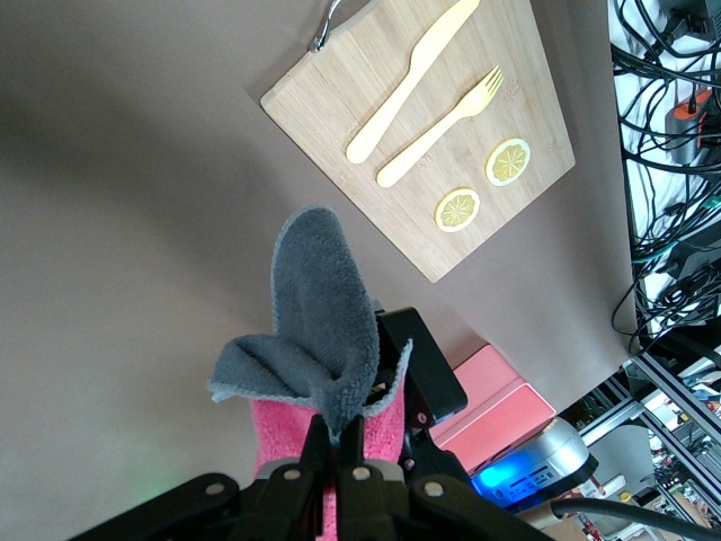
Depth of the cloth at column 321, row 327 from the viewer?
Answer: The camera is 18.3 centimetres from the cloth at column 321, row 327.
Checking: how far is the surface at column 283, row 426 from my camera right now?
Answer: Approximately 17.1 centimetres.
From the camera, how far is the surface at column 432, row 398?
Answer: It's 26.4 centimetres away.
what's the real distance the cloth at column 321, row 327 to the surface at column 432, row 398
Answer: Close to 11.3 centimetres.
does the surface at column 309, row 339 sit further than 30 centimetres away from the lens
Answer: no
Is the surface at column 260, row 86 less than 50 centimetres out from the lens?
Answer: yes
